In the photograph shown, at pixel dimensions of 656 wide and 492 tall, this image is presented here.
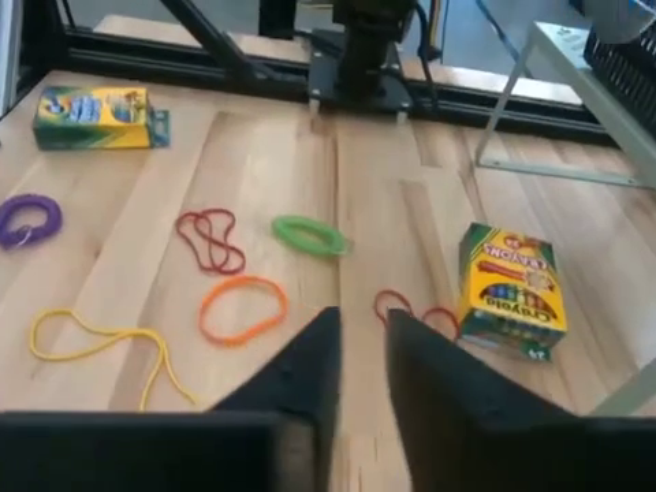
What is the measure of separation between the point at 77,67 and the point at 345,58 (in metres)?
0.314

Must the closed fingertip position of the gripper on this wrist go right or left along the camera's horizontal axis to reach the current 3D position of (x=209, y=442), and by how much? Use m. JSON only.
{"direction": "left", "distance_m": 0.020}

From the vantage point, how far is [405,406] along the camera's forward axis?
3.38 inches

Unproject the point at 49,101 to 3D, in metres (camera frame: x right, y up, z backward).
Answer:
(-0.268, 0.139, -0.427)

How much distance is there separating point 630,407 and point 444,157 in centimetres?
32.4

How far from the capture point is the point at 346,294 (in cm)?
34.5

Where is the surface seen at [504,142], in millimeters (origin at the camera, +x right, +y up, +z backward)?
(222, 129, -555)

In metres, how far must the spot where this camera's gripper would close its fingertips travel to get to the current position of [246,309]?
0.225

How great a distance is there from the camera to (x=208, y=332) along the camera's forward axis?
0.303 metres

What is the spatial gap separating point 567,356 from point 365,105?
346 millimetres

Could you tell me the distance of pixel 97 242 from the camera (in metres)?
0.345

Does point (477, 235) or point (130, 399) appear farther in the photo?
point (477, 235)

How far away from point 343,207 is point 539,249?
0.175 metres

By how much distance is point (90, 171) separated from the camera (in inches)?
15.84

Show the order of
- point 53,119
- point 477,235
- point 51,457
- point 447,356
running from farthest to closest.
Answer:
point 53,119
point 477,235
point 447,356
point 51,457

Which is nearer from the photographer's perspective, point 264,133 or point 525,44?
point 525,44

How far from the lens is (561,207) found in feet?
1.555

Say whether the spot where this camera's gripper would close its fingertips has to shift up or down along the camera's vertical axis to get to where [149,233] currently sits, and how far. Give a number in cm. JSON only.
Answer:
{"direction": "up", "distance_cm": 3.0}

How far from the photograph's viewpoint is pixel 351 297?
0.344m

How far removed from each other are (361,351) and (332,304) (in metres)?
0.045

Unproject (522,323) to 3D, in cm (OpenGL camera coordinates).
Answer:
(14.1, -5.6, -32.0)

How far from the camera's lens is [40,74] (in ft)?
1.653

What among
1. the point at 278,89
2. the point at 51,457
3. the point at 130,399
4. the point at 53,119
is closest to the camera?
the point at 51,457

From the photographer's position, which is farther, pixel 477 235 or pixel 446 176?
pixel 446 176

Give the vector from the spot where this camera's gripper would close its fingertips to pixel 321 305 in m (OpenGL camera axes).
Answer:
(-0.016, -0.025, -0.225)

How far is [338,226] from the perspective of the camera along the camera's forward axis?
39.9cm

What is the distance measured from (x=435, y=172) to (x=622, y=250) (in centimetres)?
20.1
